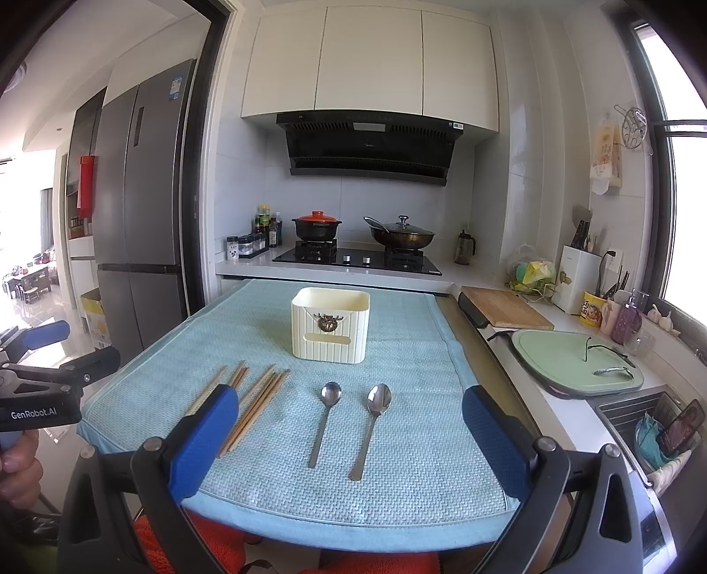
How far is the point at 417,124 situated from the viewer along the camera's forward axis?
1.005m

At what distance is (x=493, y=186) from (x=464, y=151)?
0.409m

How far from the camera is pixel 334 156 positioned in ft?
4.281

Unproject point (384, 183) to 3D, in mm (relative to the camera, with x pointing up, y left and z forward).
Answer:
(705, -203, 1456)

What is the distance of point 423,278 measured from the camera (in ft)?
3.456

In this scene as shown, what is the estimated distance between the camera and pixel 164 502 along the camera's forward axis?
0.144ft

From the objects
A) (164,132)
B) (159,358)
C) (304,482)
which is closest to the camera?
(304,482)

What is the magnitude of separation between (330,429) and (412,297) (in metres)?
0.701

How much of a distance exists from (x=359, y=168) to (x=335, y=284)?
72.9 centimetres

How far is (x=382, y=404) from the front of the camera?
441 millimetres

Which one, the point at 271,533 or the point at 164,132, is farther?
the point at 164,132

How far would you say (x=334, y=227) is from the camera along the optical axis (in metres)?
1.307

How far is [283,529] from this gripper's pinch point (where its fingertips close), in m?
0.264

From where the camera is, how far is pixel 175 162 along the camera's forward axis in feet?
2.944

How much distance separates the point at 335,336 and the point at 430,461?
309 millimetres

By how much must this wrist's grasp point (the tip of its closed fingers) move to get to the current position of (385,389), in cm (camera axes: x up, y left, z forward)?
(-11.3, -6.4, 33.5)

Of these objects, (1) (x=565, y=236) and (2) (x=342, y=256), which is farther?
(2) (x=342, y=256)

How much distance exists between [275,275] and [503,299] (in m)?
0.877

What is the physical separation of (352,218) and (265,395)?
4.244 ft

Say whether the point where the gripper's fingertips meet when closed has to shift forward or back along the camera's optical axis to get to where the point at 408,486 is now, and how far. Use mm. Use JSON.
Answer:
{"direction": "forward", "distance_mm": 168}

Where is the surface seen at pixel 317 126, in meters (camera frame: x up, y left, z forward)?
(0.891, 0.155, 1.133)

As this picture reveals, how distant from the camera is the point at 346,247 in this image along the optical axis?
5.276 ft

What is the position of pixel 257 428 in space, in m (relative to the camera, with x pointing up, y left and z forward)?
(-0.193, 0.145, 0.381)

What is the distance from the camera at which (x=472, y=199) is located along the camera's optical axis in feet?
4.607

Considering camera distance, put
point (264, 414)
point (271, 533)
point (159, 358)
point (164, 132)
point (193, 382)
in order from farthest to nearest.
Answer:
point (164, 132) → point (159, 358) → point (193, 382) → point (264, 414) → point (271, 533)

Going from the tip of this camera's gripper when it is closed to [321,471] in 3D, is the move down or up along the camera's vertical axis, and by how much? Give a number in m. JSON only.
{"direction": "down", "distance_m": 0.189}
